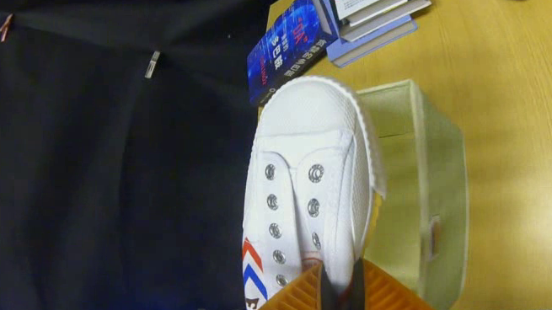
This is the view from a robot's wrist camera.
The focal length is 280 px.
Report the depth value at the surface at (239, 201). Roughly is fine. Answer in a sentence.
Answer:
The distance between the lens and the surface at (239, 201) is 104 cm.
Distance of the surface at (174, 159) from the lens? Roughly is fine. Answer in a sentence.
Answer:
Seen from the camera, the surface at (174, 159) lies at a depth of 95 cm.
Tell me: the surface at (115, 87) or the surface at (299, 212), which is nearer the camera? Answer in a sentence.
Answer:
Comparing the surface at (115, 87) and the surface at (299, 212), the smaller distance from the camera belongs to the surface at (299, 212).
